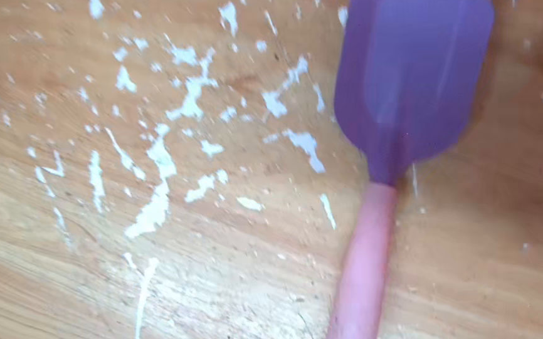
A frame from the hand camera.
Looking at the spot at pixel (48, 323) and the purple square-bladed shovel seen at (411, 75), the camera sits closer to the purple square-bladed shovel seen at (411, 75).
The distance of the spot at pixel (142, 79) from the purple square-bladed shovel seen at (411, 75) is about 0.17 m.
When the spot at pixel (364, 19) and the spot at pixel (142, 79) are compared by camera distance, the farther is the spot at pixel (142, 79).
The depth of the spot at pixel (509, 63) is 0.23 m.
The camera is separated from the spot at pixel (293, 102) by 0.25 m.
